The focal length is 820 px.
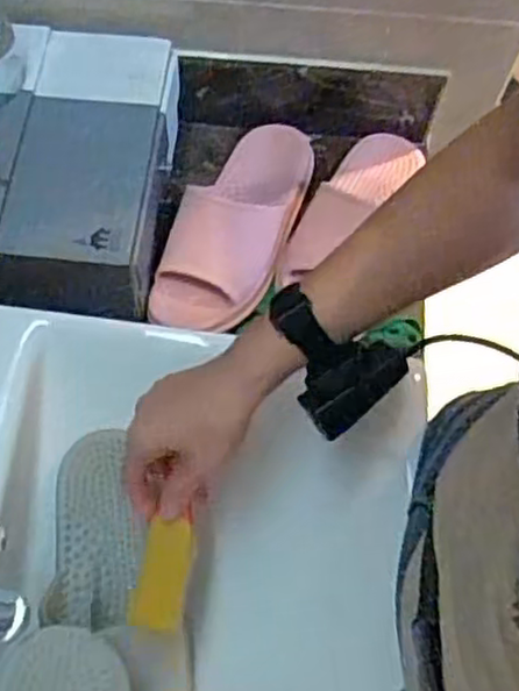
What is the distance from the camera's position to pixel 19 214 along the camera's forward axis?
673 mm

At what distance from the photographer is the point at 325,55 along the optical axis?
76.7cm

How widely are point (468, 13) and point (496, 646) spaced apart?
21.75 inches

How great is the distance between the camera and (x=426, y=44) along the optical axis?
2.473 feet

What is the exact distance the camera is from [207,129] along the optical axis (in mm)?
855

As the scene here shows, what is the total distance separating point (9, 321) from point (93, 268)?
8.5 centimetres

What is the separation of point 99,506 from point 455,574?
0.317 m

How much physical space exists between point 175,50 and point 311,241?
229 millimetres

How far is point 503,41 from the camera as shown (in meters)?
0.742

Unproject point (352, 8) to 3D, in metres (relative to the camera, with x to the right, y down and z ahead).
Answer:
(0.082, -0.301, 0.718)

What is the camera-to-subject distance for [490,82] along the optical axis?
788 millimetres

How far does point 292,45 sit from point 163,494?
0.444 meters

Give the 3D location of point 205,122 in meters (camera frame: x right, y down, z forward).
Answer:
(-0.058, -0.239, 0.855)

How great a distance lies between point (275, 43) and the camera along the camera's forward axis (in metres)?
0.763

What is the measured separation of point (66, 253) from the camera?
0.669 metres

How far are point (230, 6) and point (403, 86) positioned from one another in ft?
0.612

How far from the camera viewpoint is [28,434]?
634 mm

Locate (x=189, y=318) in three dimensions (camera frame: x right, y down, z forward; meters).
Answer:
(-0.067, -0.027, 0.765)
